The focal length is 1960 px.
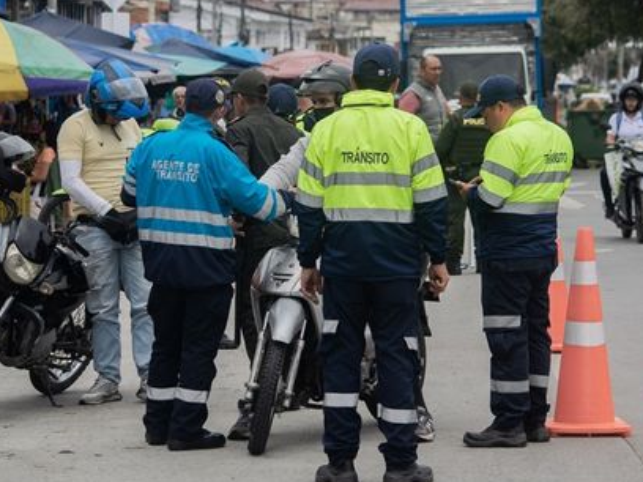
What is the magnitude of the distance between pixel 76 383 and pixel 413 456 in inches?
152

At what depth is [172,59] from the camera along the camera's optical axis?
3303 cm

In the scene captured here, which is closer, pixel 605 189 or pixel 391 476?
pixel 391 476

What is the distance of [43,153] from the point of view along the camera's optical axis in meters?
12.0

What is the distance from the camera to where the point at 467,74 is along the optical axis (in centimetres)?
2937

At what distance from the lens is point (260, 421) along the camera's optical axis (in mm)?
8943

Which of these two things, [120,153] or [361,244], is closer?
[361,244]

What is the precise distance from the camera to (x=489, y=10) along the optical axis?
30.5m

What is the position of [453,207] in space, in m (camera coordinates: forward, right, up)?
(17.85, 1.20, 0.31)

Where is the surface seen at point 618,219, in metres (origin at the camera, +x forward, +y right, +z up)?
(21.97, 3.34, 0.24)

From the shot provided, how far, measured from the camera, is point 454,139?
1713cm

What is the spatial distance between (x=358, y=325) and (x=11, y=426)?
8.25 ft

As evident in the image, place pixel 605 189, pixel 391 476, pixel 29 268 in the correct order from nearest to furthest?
pixel 391 476 → pixel 29 268 → pixel 605 189

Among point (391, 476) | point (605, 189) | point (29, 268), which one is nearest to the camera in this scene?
point (391, 476)

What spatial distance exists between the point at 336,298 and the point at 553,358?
428cm

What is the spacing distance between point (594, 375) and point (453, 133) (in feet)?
25.3

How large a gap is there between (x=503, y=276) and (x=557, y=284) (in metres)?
3.68

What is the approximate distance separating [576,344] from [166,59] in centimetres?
2303

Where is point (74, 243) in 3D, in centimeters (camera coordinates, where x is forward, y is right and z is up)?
(1068, -134, -1)

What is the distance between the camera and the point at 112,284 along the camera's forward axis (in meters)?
10.9

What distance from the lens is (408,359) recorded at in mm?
8462

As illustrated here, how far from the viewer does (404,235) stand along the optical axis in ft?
27.5
